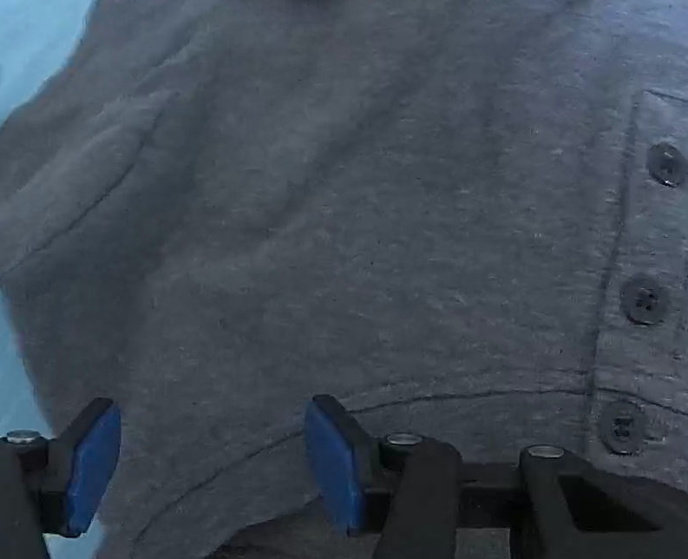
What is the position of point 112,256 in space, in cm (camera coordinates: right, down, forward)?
(-7.7, -0.8, 20.8)

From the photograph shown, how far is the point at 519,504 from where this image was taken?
8.8 centimetres

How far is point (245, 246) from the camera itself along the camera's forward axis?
19.6 centimetres

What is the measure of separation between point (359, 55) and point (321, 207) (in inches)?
2.40

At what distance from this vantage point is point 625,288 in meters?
0.15

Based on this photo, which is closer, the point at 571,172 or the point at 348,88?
the point at 571,172

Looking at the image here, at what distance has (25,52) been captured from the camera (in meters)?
0.39

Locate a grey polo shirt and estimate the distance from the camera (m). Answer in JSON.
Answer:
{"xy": [436, 116], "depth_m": 0.191}

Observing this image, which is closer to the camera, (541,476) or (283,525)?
(541,476)

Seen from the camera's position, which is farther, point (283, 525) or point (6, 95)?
point (6, 95)

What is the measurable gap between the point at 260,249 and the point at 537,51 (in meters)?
0.11

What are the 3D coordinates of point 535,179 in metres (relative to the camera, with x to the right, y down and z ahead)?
(0.053, -0.027, 0.171)

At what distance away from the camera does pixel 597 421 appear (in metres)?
0.14

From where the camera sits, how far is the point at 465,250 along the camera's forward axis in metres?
0.17

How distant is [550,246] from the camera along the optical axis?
162 mm

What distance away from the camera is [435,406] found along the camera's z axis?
15.1cm

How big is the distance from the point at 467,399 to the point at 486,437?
11 mm

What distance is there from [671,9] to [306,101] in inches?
5.03
